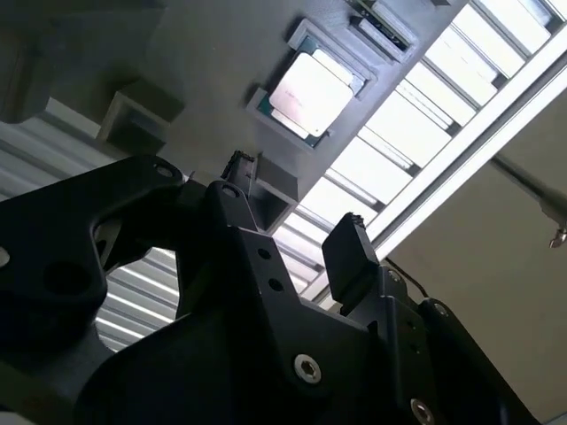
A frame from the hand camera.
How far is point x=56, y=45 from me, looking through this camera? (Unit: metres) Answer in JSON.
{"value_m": 0.208}
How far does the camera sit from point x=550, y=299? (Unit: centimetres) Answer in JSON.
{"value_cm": 144.4}
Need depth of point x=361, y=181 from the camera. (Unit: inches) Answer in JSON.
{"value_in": 10.8}
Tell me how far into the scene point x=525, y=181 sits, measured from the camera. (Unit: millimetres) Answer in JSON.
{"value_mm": 461}
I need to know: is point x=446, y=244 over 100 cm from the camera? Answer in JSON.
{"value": true}
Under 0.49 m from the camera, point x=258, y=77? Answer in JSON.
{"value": true}
